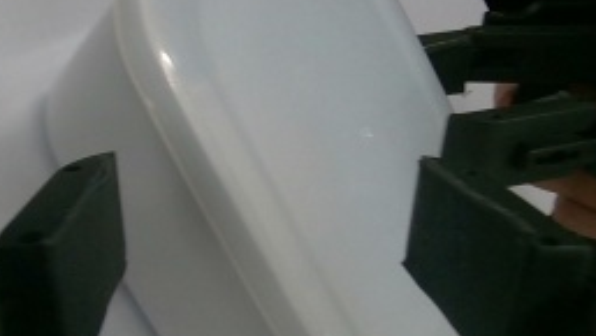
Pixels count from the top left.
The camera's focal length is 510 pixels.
sensor-to-container @ <277, 121> distance: 111 mm.
the spot at <52, 68> depth (from camera): 146 mm.
the spot at <170, 133> depth value: 95 mm.
less depth (the spot at <515, 316> vs the spot at <525, 91>): The spot at <515, 316>.
3D distance between the spot at <362, 297> and the container @ <277, 121>: 43 mm.
the spot at <406, 93> to the spot at <8, 249> straight line: 127 mm.
the spot at <362, 297> observed depth: 113 mm.
